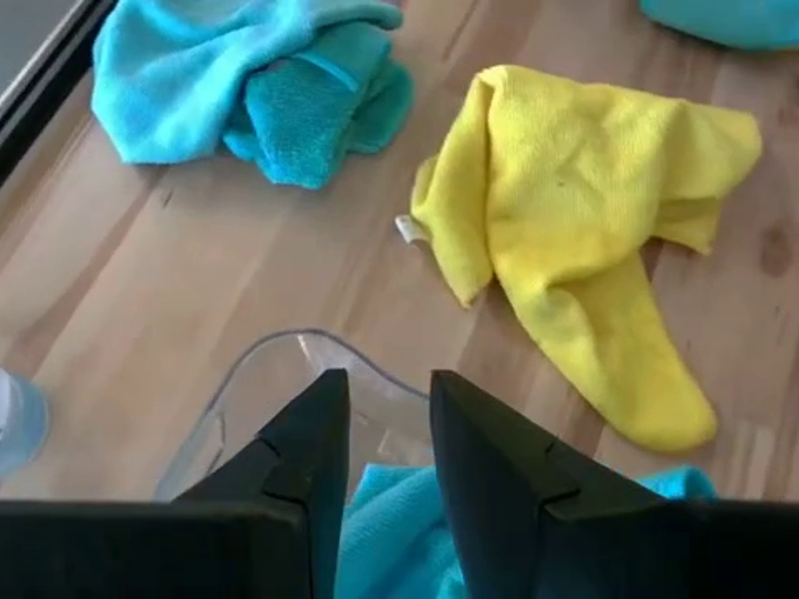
lens-to-teal towel @ (327,102) distance:
31.0 centimetres
the teal towel @ (327,102) breadth:
6.5 centimetres
nearest to cam (the teal cloth @ (400,564)|the yellow towel @ (578,168)):
the teal cloth
